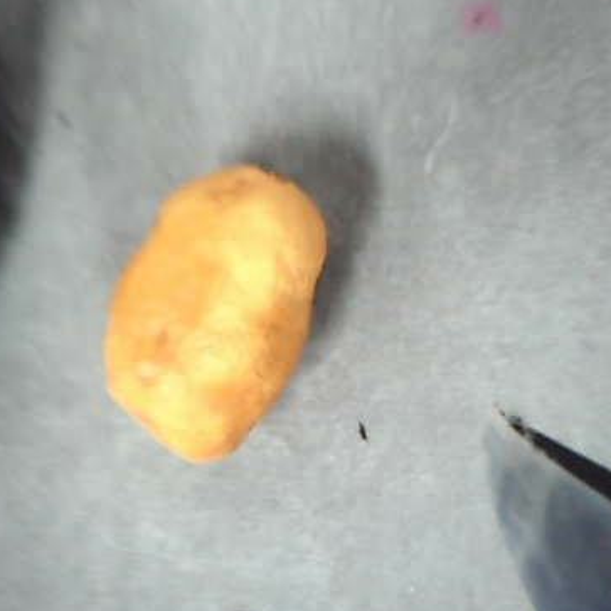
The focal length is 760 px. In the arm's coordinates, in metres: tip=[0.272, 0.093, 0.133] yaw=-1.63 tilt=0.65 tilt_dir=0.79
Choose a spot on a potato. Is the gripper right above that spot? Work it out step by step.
Potato: pixel (214, 310)
Where the gripper would land: (425, 376)
Gap right in the image: about -0.045 m
Gap up in the image: about 0.020 m
Image right, in the arm's axes = (cos(yaw), sin(yaw)) = (cos(-1.63), sin(-1.63)) = (-0.059, -0.998)
Image up, in the arm's axes = (-sin(yaw), cos(yaw)) = (0.998, -0.059)
Move = gap right * image right + gap up * image up = -0.045 * (-0.059, -0.998) + 0.020 * (0.998, -0.059) = (0.023, 0.044) m
Goal = tip + move = (0.272, 0.093) + (0.023, 0.044) = (0.295, 0.137) m
Distance to move = sqrt(0.023^2 + 0.044^2) = 0.050 m
Lined up (within 0.02 m)? 0.050 >= 0.02, so no
